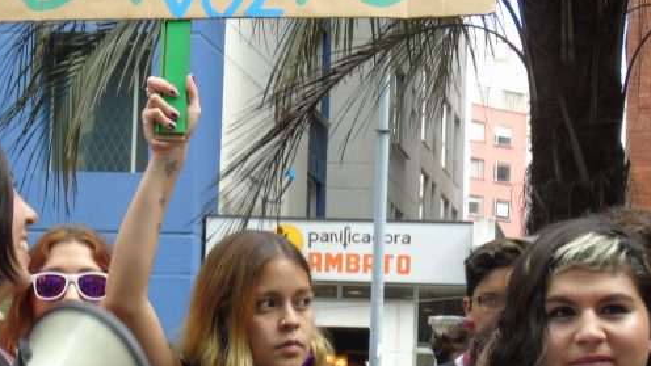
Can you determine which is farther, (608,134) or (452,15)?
(608,134)

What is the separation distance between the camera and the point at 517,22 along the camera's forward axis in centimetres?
677

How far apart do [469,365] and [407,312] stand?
2033 centimetres

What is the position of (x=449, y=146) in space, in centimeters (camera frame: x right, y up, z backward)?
(358, 106, -4344)

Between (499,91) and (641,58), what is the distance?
238ft

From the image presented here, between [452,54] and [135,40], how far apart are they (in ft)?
5.20

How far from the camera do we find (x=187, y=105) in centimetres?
353

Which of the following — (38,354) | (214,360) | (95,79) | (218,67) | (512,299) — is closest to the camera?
(38,354)

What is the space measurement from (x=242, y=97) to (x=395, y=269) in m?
4.26

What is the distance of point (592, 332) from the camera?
2816mm

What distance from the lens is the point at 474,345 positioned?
3.92 metres

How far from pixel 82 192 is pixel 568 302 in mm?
17258

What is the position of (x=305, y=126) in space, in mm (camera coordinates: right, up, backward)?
(-99, 274, -7257)

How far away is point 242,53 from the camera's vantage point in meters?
21.5

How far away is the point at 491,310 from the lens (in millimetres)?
5078

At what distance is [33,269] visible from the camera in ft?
14.3

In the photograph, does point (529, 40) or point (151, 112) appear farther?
point (529, 40)

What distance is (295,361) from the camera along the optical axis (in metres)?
3.84

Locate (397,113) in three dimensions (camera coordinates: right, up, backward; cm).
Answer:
(36, 35, -759)

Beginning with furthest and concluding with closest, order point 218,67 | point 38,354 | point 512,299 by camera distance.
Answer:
point 218,67
point 512,299
point 38,354

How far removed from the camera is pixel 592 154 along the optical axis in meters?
6.46

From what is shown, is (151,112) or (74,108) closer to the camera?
(151,112)

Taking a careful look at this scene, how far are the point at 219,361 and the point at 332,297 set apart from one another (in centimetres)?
2066
